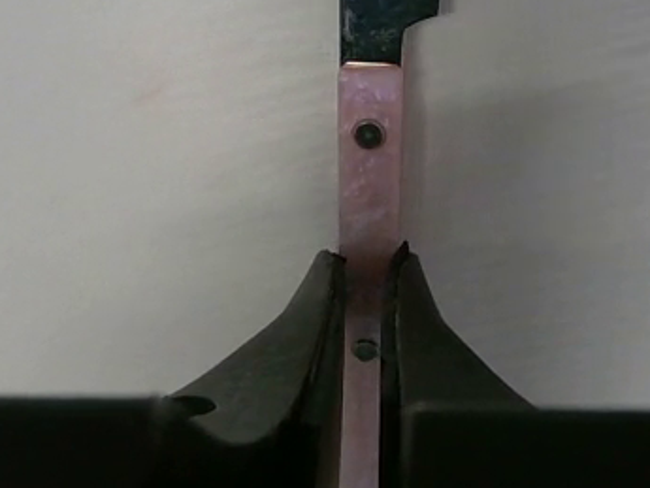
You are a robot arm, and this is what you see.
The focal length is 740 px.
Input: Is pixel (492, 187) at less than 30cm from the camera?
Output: yes
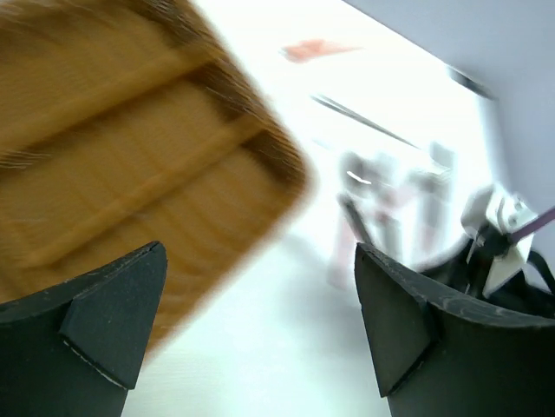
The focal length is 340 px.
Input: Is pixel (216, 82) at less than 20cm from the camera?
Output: no
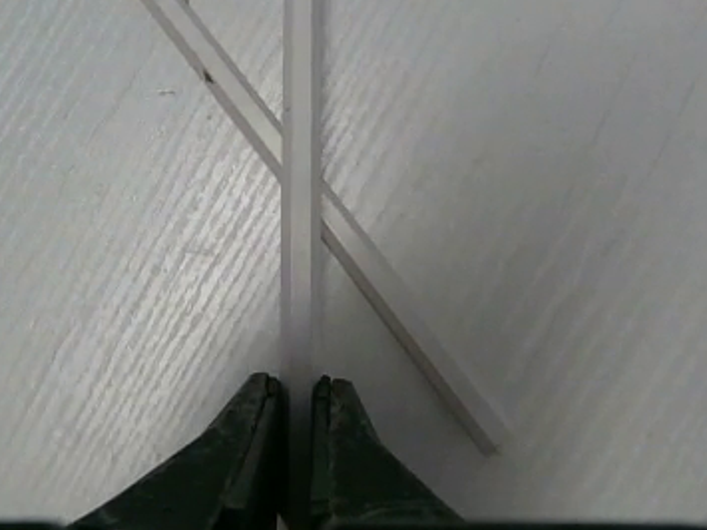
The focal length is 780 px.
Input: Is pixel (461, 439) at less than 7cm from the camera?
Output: no
